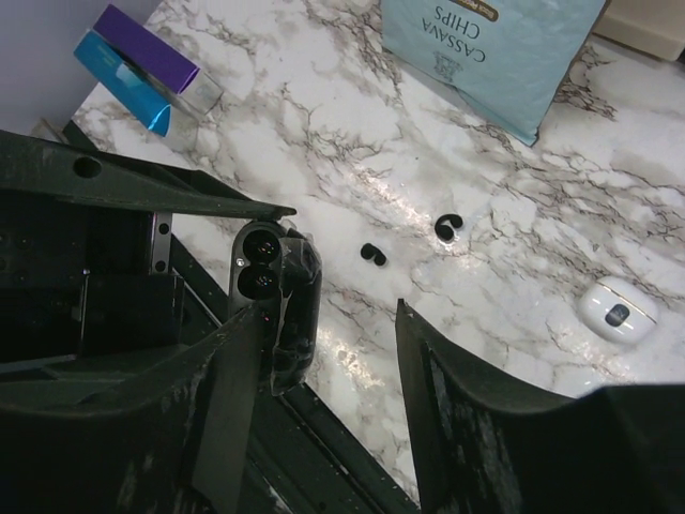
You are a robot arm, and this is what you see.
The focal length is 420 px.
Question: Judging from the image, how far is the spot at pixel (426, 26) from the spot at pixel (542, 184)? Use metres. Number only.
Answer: 0.175

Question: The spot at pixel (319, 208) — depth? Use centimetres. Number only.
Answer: 44.7

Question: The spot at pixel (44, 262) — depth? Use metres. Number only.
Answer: 0.173

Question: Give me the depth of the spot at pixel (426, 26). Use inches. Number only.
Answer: 14.2

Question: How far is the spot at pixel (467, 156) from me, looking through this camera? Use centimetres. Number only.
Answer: 40.9

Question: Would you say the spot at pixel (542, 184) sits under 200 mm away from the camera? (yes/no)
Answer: no

